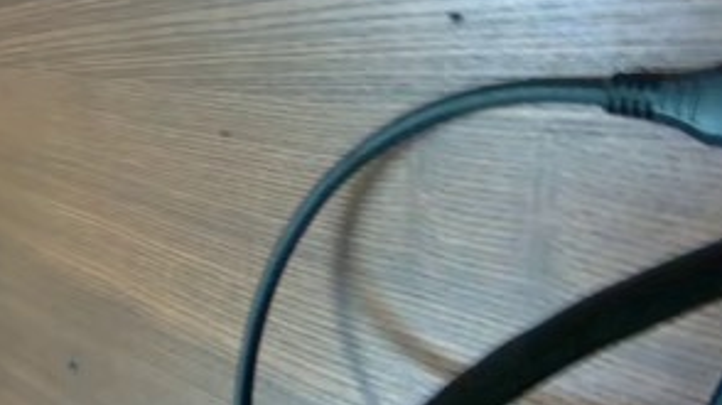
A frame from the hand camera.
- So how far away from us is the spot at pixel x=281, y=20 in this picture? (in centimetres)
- About 23.6 centimeters
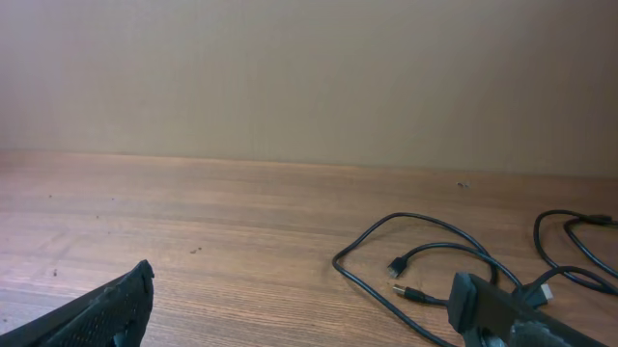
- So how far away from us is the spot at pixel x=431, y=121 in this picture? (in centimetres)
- About 56.9 centimeters
